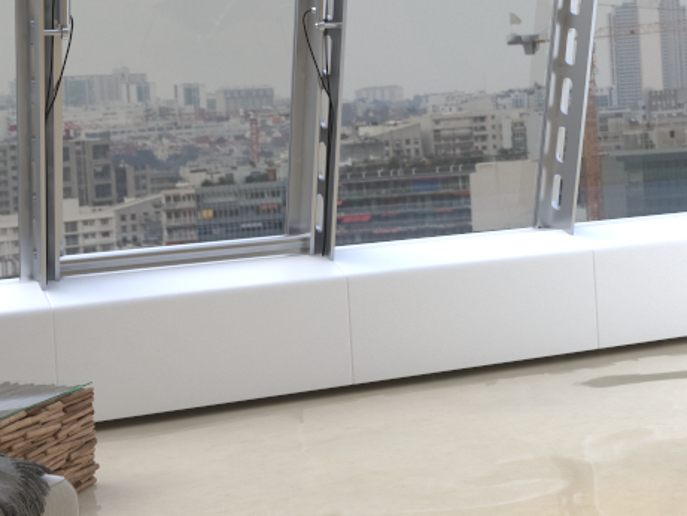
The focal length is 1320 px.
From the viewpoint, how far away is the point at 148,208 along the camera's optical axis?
7044 mm

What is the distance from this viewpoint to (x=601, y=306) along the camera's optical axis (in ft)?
25.1

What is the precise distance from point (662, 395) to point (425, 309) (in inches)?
53.8

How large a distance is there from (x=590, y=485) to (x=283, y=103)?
2.93 meters

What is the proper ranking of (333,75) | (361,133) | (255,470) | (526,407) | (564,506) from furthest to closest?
(361,133), (333,75), (526,407), (255,470), (564,506)

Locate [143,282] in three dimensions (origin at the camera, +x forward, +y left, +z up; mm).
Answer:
(6799, 1015, -121)

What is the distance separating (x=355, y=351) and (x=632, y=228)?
2012mm

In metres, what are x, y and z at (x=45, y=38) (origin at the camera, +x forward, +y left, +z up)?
(6.48, 1.47, 1.08)

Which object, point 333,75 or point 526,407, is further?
point 333,75

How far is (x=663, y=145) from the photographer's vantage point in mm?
8228

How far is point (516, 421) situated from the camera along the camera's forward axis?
624 centimetres

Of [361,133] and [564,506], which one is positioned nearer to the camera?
[564,506]

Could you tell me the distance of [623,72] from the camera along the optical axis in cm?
792

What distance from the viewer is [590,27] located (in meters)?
7.36

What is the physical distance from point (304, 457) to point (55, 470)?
108 centimetres

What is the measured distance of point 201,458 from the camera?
5.93 meters

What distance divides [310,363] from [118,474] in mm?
1520

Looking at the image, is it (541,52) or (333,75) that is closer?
(333,75)

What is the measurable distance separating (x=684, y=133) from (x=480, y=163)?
146 centimetres

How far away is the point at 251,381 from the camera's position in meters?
6.88

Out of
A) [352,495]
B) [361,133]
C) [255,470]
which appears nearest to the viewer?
[352,495]

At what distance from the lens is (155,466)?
19.2 feet

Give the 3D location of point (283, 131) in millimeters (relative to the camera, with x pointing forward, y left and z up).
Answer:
(7194, 325, 688)
